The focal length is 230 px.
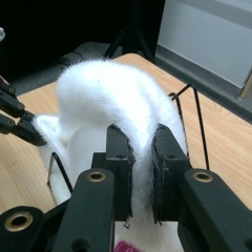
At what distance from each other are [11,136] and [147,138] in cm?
38.1

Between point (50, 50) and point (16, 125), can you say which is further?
point (50, 50)

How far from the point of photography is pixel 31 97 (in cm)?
48.5

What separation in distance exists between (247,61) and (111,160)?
147.3 cm

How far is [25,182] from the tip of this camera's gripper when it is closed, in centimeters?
29.4

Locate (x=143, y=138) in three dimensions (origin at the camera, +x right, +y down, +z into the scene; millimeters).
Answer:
(7, 5, 97)

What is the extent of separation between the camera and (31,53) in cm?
139.9

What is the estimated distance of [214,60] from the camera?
57.95 inches

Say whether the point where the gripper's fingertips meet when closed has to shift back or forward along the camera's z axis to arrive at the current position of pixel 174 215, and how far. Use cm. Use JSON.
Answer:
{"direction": "back", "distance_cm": 3.1}

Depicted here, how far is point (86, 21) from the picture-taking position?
59.31 inches

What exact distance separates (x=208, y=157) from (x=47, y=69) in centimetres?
151.0

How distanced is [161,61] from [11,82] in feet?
3.593

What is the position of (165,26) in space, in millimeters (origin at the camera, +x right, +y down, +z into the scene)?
(280, -708, 1635)

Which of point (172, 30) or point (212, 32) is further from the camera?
point (172, 30)

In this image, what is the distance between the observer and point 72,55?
68.24 inches

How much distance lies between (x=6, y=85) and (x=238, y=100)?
57.64 inches

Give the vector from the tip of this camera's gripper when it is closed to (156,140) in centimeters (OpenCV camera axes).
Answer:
(0.8, -0.1, -1.9)

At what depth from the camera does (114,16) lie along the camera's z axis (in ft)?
5.337

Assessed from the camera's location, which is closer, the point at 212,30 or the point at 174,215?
the point at 174,215

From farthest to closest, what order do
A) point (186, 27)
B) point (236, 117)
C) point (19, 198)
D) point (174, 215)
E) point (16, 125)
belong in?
1. point (186, 27)
2. point (236, 117)
3. point (19, 198)
4. point (16, 125)
5. point (174, 215)

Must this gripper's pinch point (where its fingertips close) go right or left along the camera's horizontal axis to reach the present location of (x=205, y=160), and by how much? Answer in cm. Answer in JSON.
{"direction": "right", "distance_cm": 12.8}

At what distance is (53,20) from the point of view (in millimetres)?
1357

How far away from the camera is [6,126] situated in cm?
23.0

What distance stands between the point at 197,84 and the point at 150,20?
1.750 feet

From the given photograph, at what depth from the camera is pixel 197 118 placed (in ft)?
1.510

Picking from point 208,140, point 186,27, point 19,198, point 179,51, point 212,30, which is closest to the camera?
point 19,198

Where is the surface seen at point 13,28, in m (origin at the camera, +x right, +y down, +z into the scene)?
(-0.627, -0.539, 1.235)
